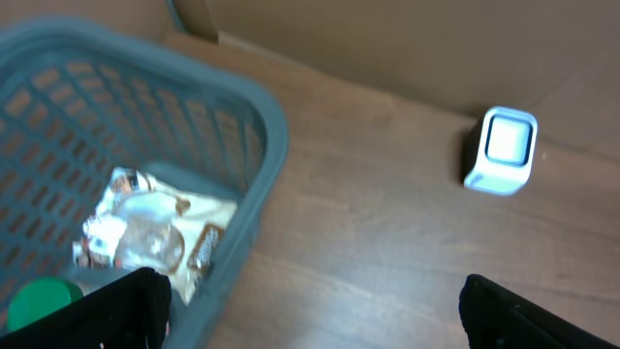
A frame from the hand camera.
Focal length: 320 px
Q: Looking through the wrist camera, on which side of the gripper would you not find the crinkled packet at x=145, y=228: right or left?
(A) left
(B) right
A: (B)
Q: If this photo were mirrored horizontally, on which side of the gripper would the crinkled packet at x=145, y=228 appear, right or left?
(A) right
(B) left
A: (A)
